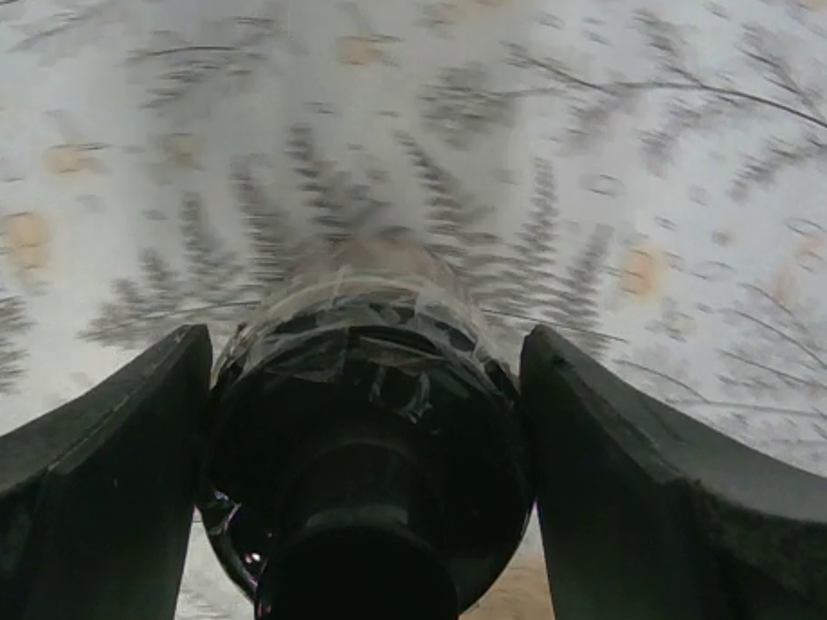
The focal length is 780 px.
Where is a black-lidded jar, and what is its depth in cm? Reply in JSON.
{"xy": [364, 480], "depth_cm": 11.0}
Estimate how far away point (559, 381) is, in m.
0.116
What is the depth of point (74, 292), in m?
0.228
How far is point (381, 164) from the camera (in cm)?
22.8
